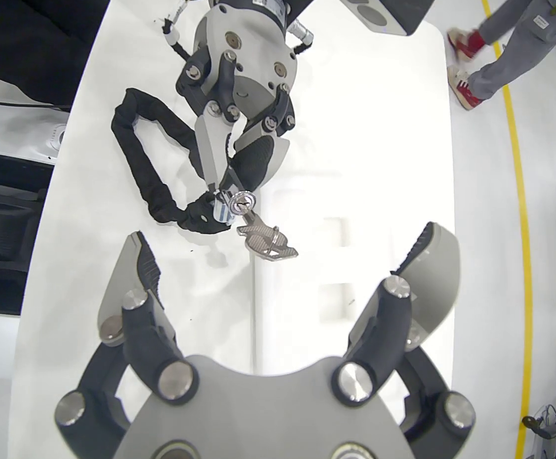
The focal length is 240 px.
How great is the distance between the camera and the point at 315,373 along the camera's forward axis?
6.3 cm

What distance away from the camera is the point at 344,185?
31.8 cm

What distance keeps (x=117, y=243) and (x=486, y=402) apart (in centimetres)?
185.6

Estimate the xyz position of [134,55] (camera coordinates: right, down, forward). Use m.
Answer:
(-0.196, -0.234, 0.295)

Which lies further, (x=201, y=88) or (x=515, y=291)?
(x=515, y=291)

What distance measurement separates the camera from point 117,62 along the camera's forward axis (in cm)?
28.9

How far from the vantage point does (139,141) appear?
279 millimetres

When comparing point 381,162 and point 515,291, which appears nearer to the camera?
point 381,162

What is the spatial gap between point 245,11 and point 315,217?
218 mm

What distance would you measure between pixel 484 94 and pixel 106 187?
191.6cm

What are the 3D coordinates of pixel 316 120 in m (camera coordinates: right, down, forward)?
(0.056, -0.167, 0.358)

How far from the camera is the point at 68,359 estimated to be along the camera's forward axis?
25.1cm

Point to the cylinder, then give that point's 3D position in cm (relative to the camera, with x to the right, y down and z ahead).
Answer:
(241, 201), at (-2.4, -1.7, 14.7)

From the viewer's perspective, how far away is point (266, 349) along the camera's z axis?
27.1 cm

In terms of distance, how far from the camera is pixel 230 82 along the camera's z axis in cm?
14.1

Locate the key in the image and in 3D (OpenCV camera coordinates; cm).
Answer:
(266, 241), at (-0.8, 0.7, 12.8)

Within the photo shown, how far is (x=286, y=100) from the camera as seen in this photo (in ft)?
0.56

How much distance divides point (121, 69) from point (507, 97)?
238.6cm

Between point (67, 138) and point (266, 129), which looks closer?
point (266, 129)
